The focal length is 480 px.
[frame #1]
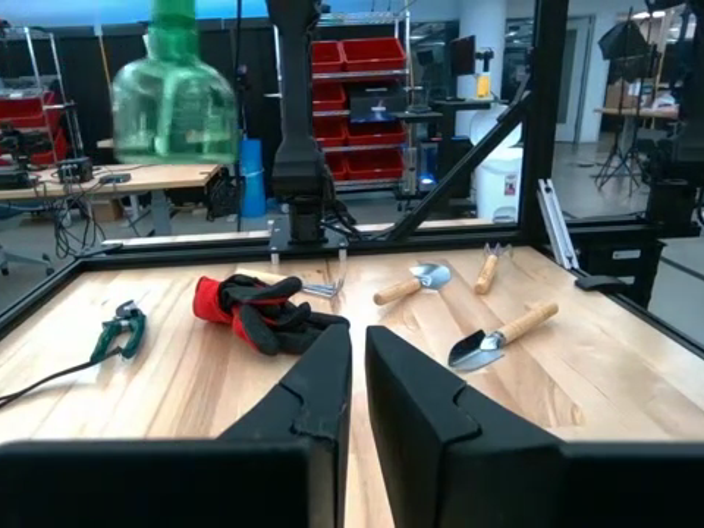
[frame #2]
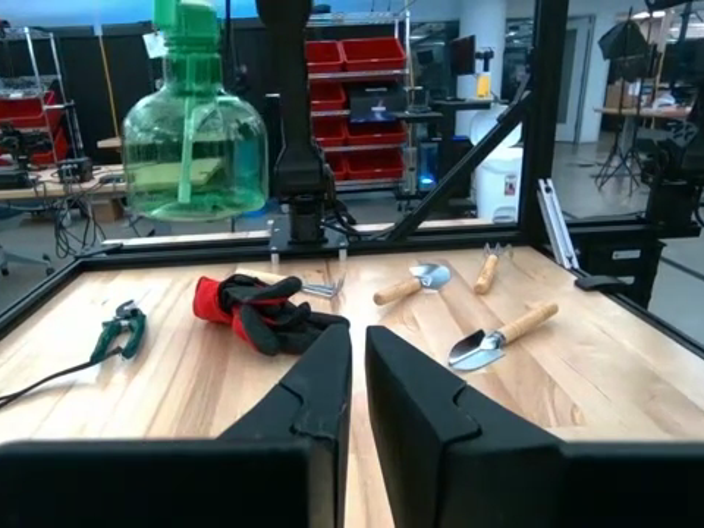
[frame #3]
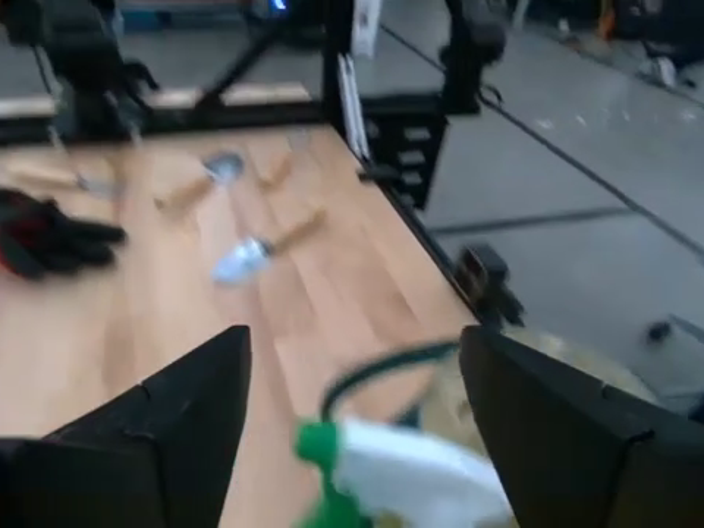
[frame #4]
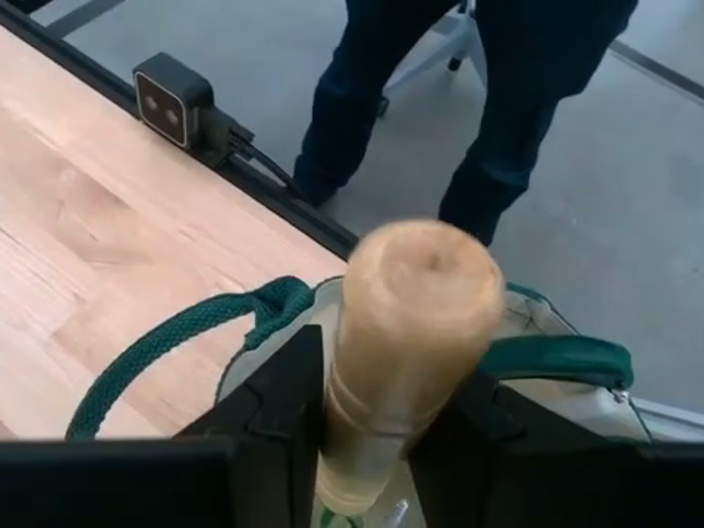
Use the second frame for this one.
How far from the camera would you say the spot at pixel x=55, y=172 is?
2102 mm.
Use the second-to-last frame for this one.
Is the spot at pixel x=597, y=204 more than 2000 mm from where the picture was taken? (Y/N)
Y.
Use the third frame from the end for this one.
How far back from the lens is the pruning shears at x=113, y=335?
502 mm.
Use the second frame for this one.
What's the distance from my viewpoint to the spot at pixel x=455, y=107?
3878 mm.
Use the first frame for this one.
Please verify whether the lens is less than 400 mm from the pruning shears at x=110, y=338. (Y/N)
N.
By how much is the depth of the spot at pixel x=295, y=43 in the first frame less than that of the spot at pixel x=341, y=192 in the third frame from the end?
4167 mm.
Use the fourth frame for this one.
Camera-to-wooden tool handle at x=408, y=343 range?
57 mm.
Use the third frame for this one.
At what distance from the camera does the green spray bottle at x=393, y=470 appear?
153 mm.
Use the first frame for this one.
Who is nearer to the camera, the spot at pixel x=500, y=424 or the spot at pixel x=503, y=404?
The spot at pixel x=500, y=424.
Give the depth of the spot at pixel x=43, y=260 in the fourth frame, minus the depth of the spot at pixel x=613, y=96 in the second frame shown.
-5136 mm.
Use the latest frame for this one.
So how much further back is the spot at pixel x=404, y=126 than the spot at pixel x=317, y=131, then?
433 mm.
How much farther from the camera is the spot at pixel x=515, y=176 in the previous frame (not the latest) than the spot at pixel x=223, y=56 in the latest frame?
1083 mm.
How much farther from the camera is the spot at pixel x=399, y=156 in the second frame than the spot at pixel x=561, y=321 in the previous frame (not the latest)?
2963 mm.
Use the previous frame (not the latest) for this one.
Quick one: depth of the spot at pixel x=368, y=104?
821 mm.
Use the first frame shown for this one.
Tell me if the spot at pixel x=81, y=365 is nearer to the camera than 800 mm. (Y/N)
Y.
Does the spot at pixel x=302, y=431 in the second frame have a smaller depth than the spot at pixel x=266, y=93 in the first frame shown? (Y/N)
Y.
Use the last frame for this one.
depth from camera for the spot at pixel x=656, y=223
1513 mm.
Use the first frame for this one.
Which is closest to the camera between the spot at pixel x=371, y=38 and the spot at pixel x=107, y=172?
The spot at pixel x=107, y=172.
